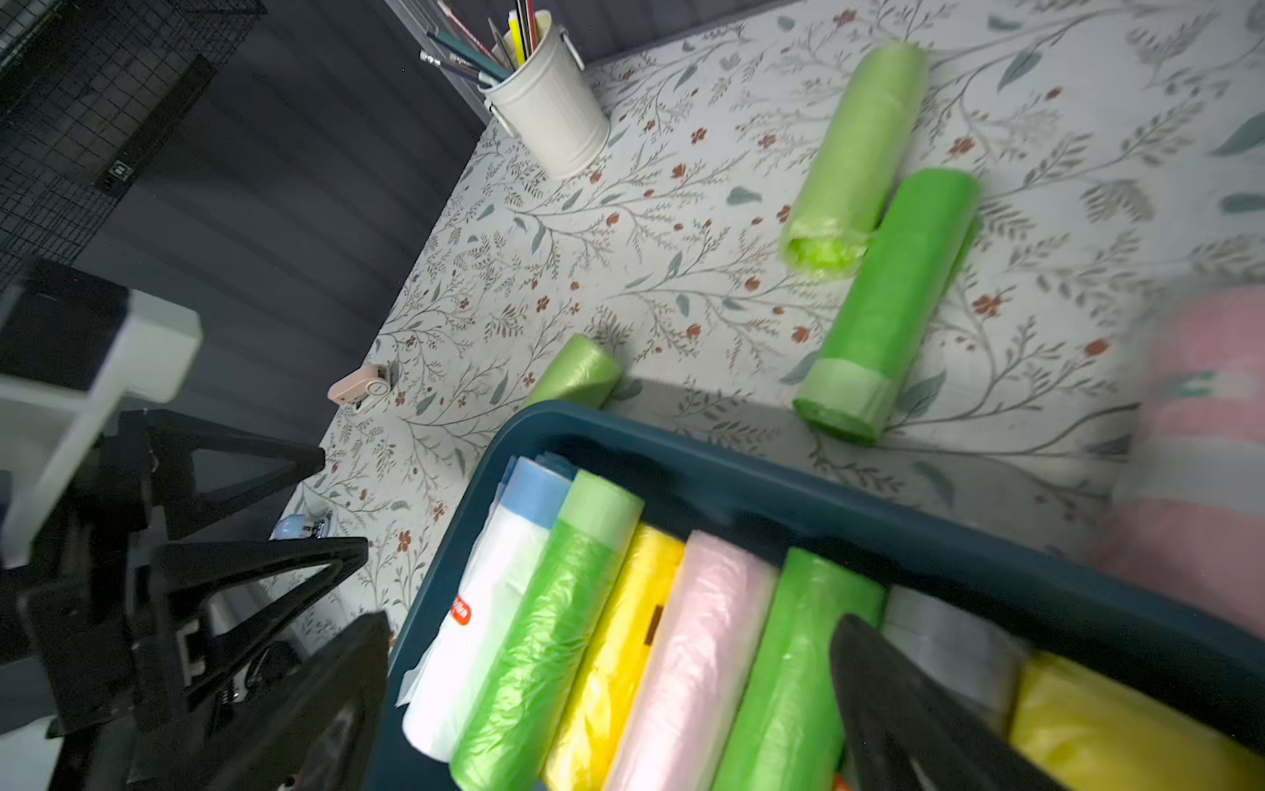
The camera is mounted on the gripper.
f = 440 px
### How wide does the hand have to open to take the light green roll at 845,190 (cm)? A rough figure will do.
~5 centimeters

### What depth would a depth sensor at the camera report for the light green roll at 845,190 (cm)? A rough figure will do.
~26 centimeters

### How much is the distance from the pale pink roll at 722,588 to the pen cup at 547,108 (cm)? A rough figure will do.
~43 centimeters

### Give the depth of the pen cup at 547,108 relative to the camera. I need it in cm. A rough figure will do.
~44 centimeters

